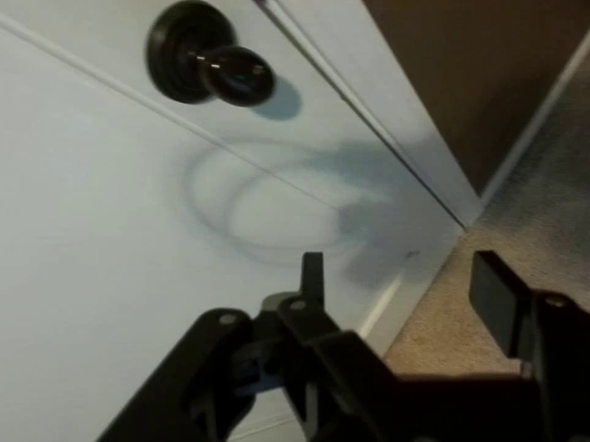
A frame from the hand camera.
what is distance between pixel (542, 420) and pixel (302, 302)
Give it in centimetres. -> Best guess: 6.3 centimetres.
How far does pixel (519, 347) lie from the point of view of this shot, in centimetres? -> The depth is 12.9 centimetres.
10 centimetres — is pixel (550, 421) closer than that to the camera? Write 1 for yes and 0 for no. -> 1
